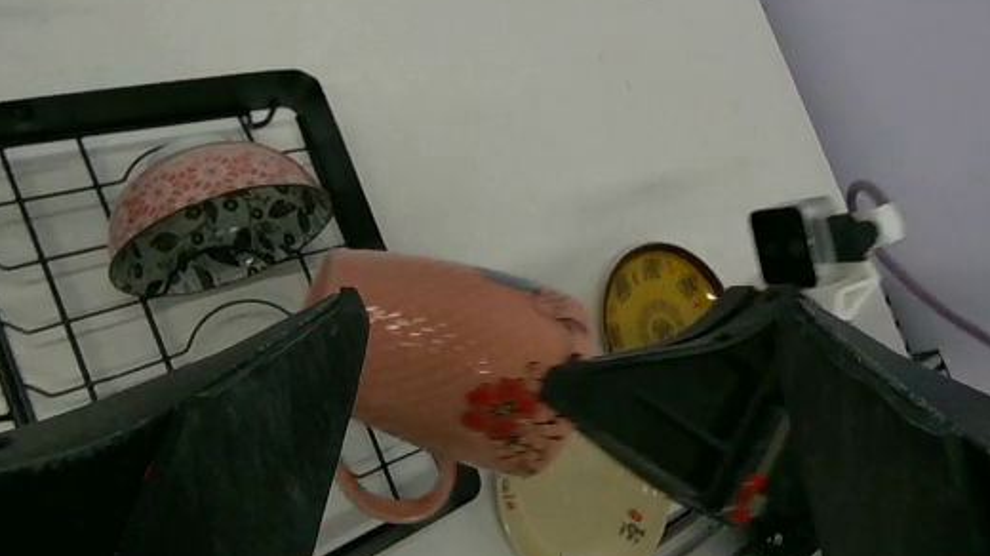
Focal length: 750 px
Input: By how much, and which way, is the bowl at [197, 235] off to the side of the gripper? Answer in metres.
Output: About 0.237 metres left, I think.
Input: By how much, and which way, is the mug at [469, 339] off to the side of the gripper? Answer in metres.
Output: About 0.043 metres left, I think.
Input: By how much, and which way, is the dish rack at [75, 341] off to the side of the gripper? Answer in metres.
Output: About 0.284 metres left, I think.
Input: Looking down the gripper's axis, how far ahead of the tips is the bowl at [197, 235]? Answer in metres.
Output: I'd say 0.192 metres.
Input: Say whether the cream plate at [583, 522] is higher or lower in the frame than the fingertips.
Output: In the frame, the cream plate at [583, 522] appears lower than the fingertips.
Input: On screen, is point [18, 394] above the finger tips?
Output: No.
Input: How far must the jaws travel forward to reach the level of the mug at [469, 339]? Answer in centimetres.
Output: The mug at [469, 339]: 6.1 centimetres.
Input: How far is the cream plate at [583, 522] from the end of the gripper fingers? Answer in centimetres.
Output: My estimate: 44.5 centimetres.
